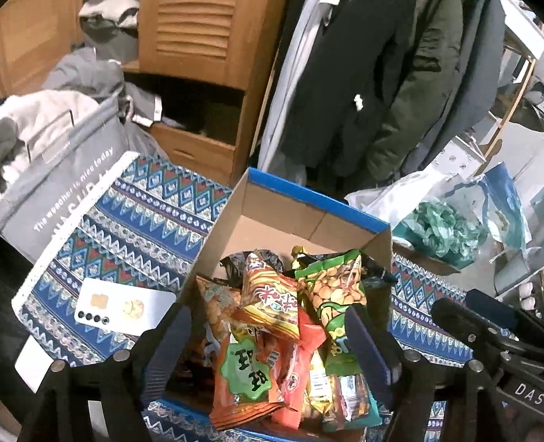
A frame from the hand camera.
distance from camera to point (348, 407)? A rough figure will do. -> About 0.20 metres.
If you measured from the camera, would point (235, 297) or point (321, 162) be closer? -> Going with point (235, 297).
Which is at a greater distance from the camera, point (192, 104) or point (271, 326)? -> Point (192, 104) is further.
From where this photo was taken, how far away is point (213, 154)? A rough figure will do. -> About 0.78 metres.
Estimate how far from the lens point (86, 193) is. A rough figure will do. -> 0.37 metres from the camera.
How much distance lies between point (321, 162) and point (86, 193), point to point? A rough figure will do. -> Somewhere around 0.53 metres.
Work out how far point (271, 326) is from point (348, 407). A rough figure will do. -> 0.14 metres or so.
